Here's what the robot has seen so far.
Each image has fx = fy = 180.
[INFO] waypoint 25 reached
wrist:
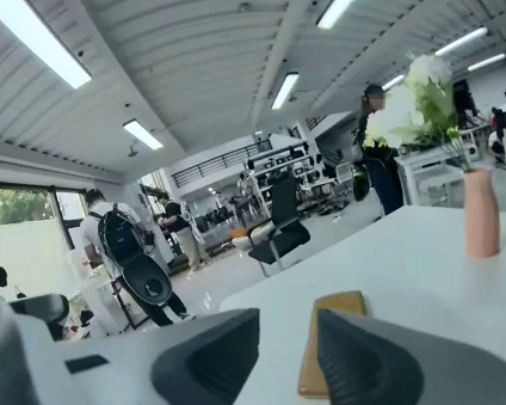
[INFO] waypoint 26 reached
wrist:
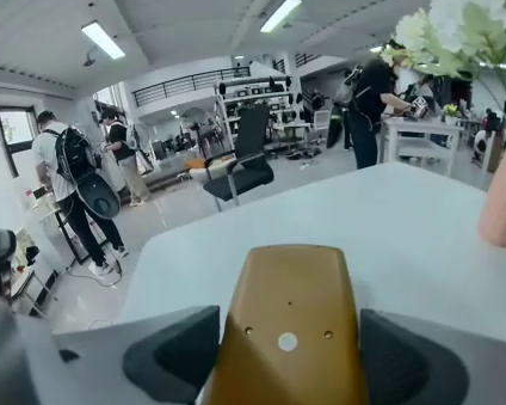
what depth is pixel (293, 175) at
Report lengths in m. 2.76
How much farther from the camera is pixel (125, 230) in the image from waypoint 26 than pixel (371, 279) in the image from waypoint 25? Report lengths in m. 2.21
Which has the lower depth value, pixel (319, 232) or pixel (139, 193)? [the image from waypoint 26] pixel (319, 232)
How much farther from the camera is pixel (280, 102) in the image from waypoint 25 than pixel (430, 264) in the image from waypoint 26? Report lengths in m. 3.29
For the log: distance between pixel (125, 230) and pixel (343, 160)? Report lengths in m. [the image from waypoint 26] 3.67
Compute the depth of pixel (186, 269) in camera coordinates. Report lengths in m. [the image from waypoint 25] 4.08
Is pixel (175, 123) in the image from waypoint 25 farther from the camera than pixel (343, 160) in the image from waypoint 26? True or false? true
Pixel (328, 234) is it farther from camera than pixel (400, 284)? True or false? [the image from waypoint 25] true
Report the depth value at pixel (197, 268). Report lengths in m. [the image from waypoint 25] 3.80
